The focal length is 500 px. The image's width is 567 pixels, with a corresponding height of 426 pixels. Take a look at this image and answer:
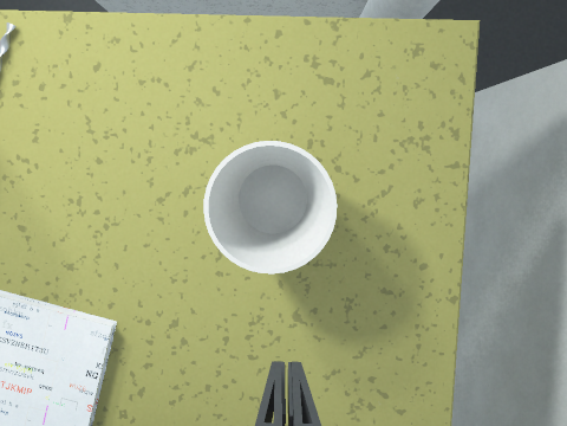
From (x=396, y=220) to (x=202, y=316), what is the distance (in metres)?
0.17

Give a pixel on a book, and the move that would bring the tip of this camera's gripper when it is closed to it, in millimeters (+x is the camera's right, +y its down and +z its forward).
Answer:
(25, 362), offset (-205, 70, 244)

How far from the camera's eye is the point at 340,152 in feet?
1.28

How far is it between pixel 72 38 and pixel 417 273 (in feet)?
1.06

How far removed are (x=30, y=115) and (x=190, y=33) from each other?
0.14m

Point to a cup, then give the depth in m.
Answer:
(269,207), 0.390 m

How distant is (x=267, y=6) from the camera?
39.83 inches

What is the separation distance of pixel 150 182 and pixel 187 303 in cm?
10.0

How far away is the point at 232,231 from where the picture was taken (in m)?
0.35

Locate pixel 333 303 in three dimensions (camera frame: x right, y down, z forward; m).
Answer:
(0.040, 0.072, 0.402)

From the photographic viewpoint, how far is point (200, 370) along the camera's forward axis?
0.41 meters

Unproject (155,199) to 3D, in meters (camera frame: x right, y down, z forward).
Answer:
(-0.101, -0.011, 0.394)

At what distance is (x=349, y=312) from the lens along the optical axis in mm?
403

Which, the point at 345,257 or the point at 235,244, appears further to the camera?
the point at 345,257

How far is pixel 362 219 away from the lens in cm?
39.5

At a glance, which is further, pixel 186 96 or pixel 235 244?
pixel 186 96

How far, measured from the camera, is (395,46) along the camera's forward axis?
38.2cm

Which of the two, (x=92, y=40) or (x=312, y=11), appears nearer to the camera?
(x=92, y=40)

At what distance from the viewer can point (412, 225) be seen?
1.298ft
